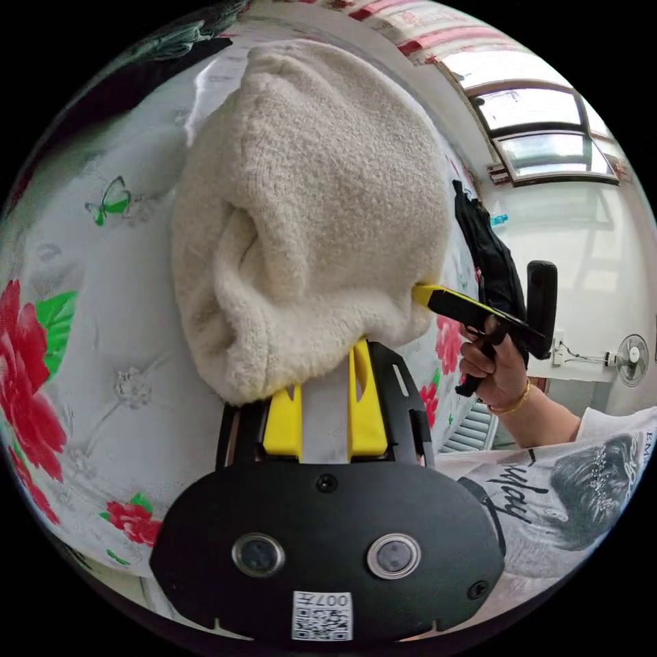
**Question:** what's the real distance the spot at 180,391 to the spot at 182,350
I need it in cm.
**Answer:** That's roughly 3.2 cm.

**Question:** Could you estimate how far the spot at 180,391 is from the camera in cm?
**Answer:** It's about 11.9 cm away.

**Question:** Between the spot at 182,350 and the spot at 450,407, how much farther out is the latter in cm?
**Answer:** I'd say 31.8 cm.

